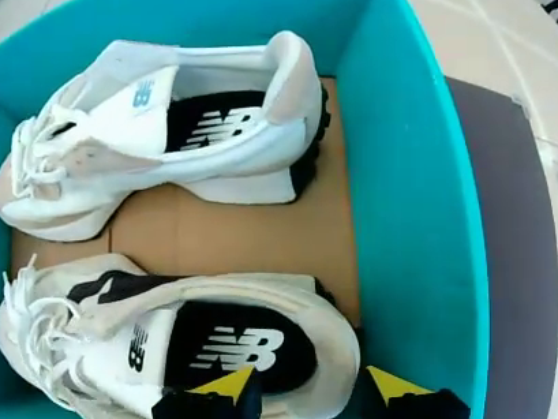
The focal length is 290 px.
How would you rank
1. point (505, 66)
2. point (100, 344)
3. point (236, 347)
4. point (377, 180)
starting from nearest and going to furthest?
1. point (100, 344)
2. point (236, 347)
3. point (377, 180)
4. point (505, 66)

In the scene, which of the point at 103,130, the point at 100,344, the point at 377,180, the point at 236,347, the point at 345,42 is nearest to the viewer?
the point at 100,344

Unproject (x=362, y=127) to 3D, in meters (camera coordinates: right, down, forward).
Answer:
(0.061, -0.064, 0.207)

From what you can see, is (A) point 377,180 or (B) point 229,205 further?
(B) point 229,205

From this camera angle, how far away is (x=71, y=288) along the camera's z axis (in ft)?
0.491

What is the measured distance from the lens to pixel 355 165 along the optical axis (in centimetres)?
22.6

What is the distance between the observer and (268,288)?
0.133 metres

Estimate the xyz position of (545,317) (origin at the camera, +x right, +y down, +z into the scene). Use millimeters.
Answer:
(338, 120, 229)

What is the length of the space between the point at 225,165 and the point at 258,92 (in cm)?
7.7

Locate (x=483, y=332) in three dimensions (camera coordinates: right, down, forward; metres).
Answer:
(0.083, 0.047, 0.087)

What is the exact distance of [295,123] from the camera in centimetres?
14.8

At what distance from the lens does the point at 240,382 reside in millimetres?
86

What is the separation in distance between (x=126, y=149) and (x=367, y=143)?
15.8 cm

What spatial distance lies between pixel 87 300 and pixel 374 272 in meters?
0.189

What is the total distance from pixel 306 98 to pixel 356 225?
12.1 cm

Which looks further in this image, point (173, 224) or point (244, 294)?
point (173, 224)

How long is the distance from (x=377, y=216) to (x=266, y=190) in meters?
0.081

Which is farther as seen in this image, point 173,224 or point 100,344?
point 173,224

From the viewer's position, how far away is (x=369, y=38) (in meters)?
0.177

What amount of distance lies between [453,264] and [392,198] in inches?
2.58

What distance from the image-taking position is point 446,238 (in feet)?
0.369

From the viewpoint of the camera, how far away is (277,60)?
141 millimetres

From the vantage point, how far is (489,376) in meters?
0.208
